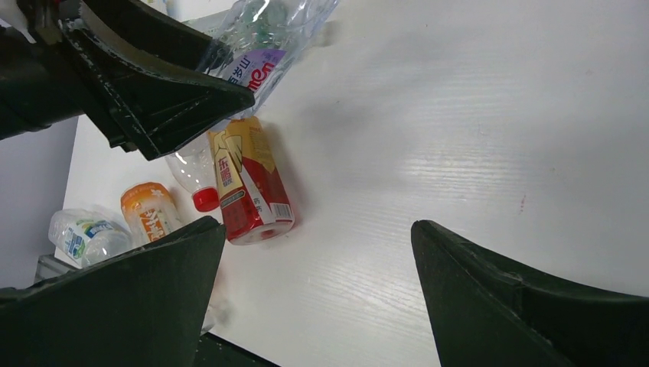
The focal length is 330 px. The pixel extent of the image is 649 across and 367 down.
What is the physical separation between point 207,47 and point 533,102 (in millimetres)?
268

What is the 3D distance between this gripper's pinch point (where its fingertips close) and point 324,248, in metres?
0.217

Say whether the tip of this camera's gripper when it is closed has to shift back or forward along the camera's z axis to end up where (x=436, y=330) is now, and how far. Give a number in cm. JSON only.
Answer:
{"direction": "back", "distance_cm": 3.1}

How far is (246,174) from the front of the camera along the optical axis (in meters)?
0.345

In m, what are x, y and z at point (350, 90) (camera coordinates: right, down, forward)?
(0.031, -0.101, 0.363)

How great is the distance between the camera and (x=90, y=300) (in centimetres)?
6.5

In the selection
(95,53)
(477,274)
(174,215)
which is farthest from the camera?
(174,215)

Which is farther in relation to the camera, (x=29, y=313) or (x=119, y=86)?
(x=119, y=86)

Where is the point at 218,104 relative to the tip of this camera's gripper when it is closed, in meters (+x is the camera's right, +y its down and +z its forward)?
(-0.070, -0.072, 0.080)

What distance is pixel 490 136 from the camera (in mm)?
287

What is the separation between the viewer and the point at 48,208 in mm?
688

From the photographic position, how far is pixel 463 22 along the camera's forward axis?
1.013 ft

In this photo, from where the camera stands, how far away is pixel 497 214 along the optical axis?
27.9 cm

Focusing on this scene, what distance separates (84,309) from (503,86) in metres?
0.322

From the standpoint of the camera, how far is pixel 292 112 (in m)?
0.400

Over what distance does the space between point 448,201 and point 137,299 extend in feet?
0.892

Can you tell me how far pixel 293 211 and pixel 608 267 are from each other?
0.284 m

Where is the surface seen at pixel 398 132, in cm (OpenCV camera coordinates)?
(7.6, -4.9, 33.1)

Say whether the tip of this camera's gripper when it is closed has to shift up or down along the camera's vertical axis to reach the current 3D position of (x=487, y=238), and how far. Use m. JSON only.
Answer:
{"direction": "down", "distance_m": 0.030}

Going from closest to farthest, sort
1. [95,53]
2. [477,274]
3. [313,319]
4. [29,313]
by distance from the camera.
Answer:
[29,313], [477,274], [95,53], [313,319]

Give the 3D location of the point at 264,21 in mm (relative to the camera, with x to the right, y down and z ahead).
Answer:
(-38, -107, 220)

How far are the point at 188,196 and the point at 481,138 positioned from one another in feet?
1.277

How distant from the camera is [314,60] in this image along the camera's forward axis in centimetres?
39.1

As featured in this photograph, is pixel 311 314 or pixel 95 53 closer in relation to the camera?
pixel 95 53

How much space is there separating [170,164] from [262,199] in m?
0.167

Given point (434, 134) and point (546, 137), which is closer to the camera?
point (546, 137)

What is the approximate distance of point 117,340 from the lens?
74 millimetres
